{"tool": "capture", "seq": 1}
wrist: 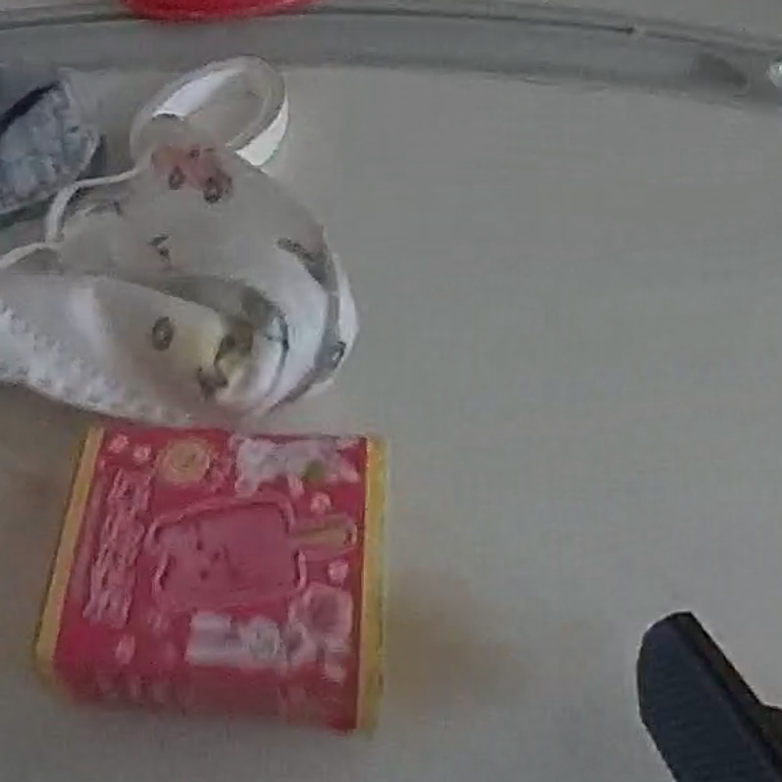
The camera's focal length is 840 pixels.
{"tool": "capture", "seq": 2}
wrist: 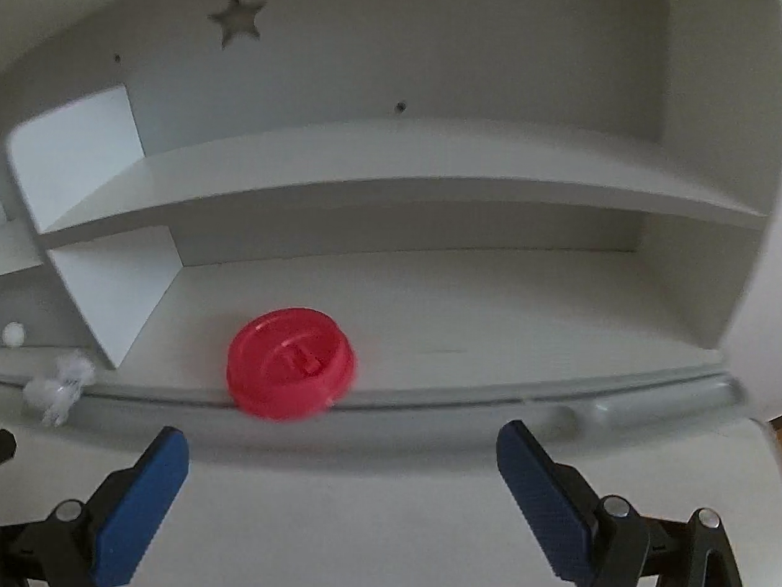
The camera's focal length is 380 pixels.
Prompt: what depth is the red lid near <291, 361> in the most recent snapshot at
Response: The scene depth at the red lid near <291, 361> in the most recent snapshot is 22.8 centimeters.

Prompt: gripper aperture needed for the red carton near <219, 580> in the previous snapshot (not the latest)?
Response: The true width of the red carton near <219, 580> in the previous snapshot (not the latest) is 4.9 centimeters.

